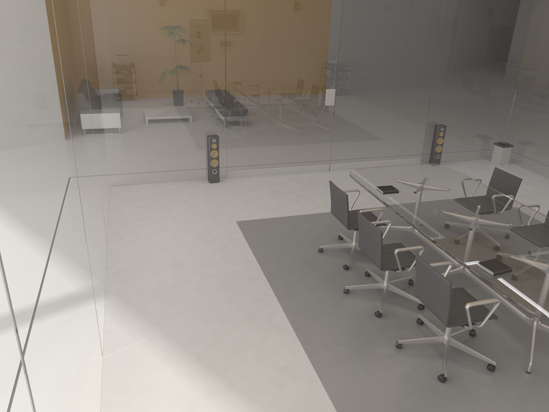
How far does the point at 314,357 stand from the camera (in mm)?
3673

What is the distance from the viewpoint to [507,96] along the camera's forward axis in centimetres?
829

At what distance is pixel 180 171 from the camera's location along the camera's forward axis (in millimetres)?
7095

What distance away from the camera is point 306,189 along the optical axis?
699 centimetres

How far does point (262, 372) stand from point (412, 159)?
223 inches

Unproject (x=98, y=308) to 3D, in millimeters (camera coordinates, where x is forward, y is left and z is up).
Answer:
(3656, 1350, -790)

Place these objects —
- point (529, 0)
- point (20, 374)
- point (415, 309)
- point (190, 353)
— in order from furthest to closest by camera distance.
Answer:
1. point (529, 0)
2. point (415, 309)
3. point (190, 353)
4. point (20, 374)

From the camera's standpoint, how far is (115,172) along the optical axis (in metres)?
6.82

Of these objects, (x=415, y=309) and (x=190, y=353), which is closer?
(x=190, y=353)

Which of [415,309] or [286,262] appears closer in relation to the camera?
[415,309]

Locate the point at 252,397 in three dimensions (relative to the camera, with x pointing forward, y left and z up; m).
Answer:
(3.29, 0.15, -1.33)

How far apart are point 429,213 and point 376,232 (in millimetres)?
809

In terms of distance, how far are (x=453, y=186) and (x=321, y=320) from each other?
7.34 feet

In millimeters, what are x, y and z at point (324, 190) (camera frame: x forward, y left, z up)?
(6993, -729, 233)

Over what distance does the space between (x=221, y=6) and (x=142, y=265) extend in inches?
144

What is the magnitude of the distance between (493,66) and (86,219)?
285 inches

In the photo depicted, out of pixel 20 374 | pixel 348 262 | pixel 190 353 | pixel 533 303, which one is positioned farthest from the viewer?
pixel 348 262

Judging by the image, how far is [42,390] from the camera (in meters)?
1.54

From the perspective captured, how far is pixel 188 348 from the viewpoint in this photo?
12.2ft

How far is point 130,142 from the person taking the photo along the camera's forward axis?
264 inches

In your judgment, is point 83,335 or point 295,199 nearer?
point 83,335

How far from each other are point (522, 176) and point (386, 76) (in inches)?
111

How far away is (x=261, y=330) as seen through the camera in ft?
13.0
